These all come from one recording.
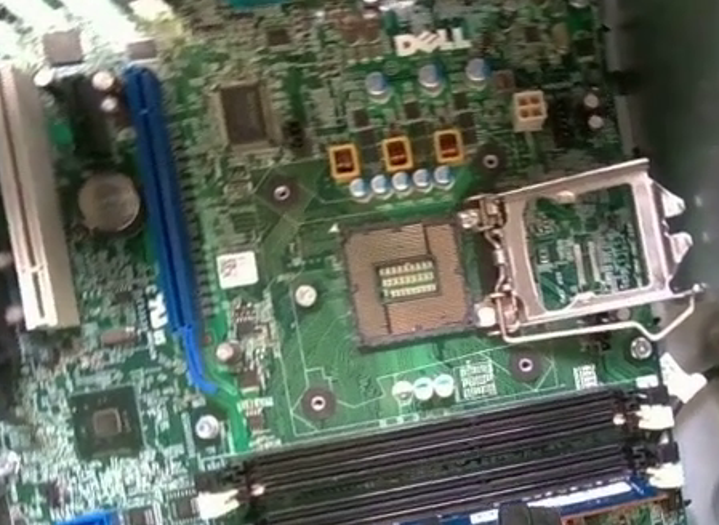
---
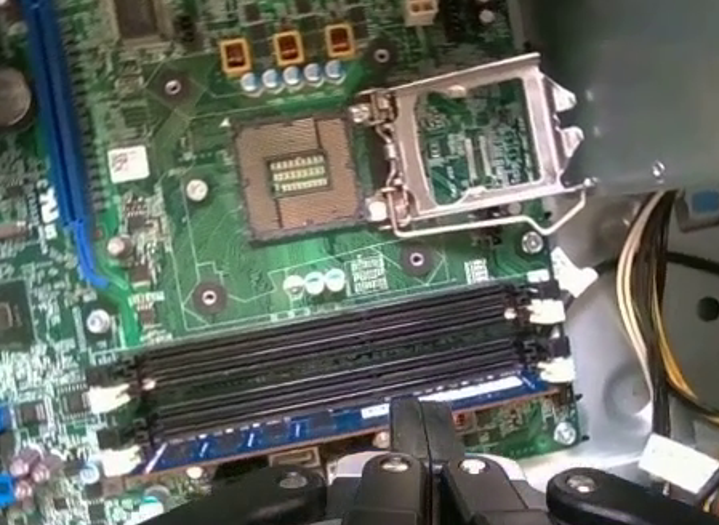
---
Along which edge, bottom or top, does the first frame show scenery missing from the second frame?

top

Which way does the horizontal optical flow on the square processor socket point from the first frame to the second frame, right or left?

left

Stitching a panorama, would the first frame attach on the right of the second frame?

no

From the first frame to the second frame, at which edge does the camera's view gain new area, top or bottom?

bottom

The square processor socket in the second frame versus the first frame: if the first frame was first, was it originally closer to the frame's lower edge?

yes

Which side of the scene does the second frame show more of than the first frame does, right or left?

right

